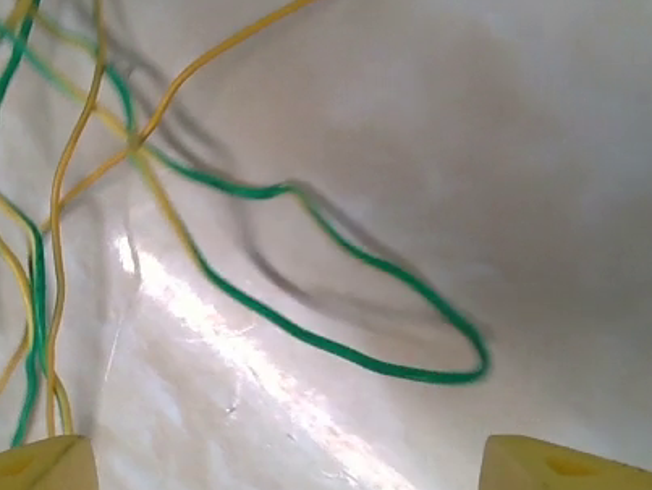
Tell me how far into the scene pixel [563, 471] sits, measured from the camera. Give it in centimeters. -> 8.0 cm
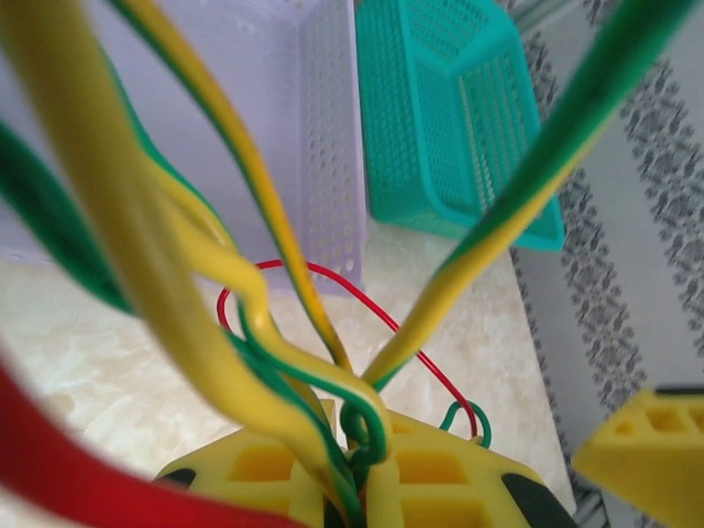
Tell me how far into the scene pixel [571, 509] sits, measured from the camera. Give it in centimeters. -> 57.7 cm
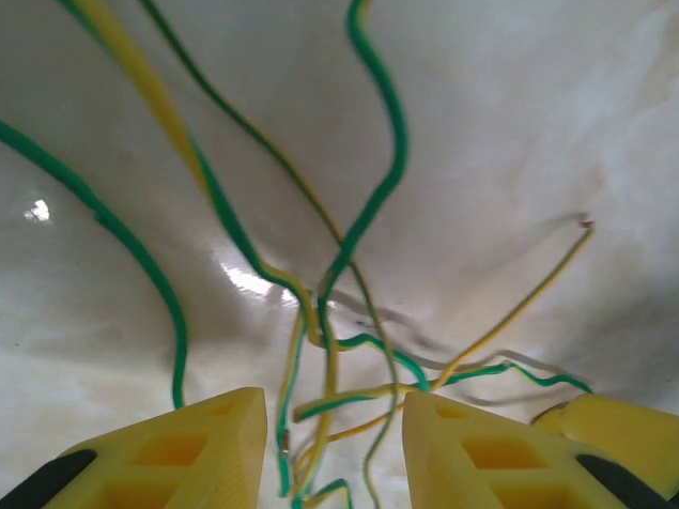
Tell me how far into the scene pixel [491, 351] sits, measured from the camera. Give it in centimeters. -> 14.0 cm
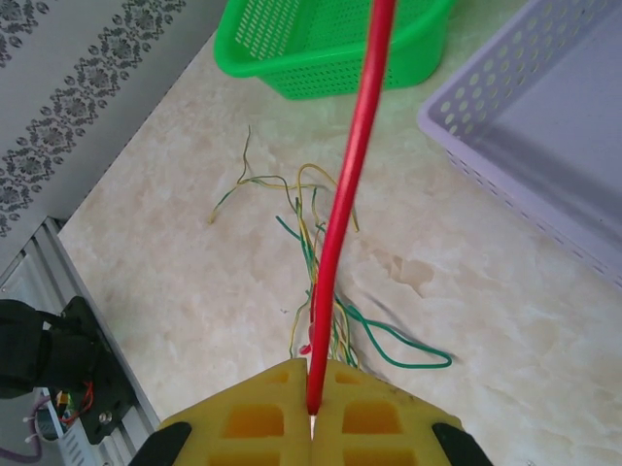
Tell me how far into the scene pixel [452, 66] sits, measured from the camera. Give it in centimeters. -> 38.8 cm
